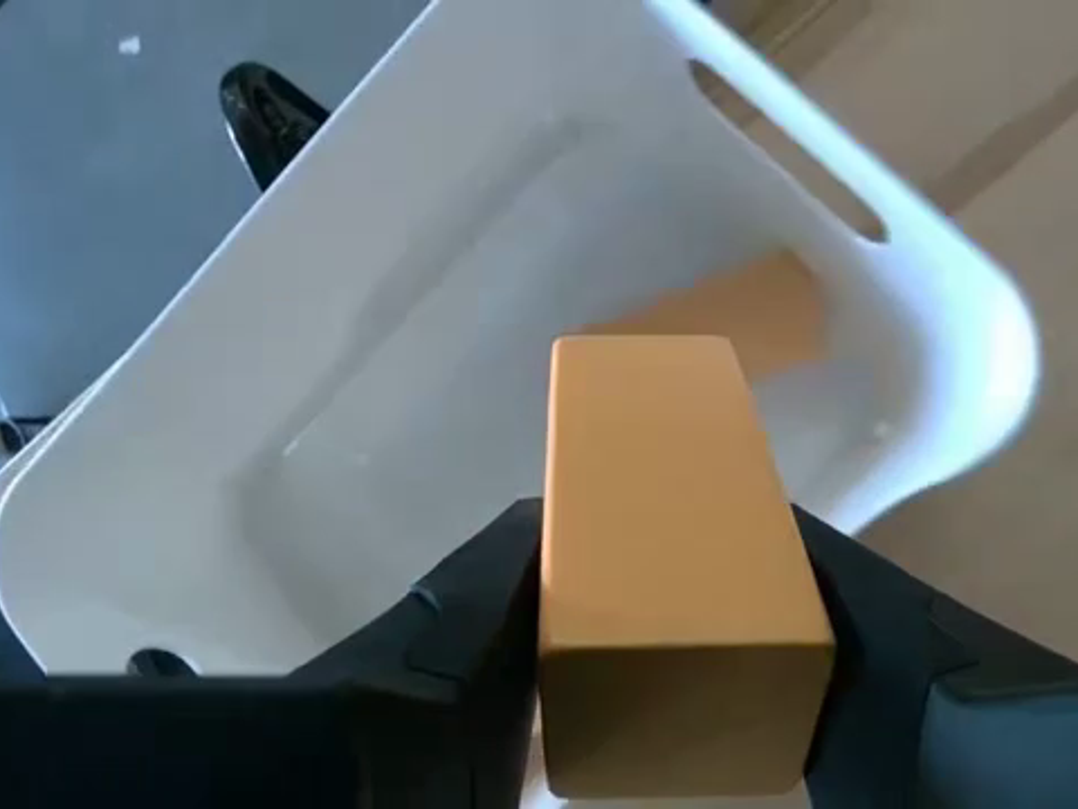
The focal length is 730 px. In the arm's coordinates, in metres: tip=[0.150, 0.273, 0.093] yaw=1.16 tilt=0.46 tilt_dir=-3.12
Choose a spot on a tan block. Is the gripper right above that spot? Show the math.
Tan block: at (688, 643)
Spot straight below the gripper: (658, 538)
Gap right in the picture ≈ 0.007 m
Gap up in the picture ≈ -0.007 m
Picture right, in the arm's axes = (cos(yaw), sin(yaw)) = (cos(1.16), sin(1.16)) = (0.399, 0.917)
Picture up, in the arm's axes = (-sin(yaw), cos(yaw)) = (-0.917, 0.399)
Move = gap right * picture right + gap up * picture up = 0.007 * (0.399, 0.917) + (-0.007) * (-0.917, 0.399) = (0.009, 0.004) m
New position = tip + move = (0.150, 0.273) + (0.009, 0.004) = (0.159, 0.277) m
Distance to move = sqrt(0.009^2 + 0.004^2) = 0.010 m
Lined up (within 0.02 m)? 0.010 < 0.02, so yes
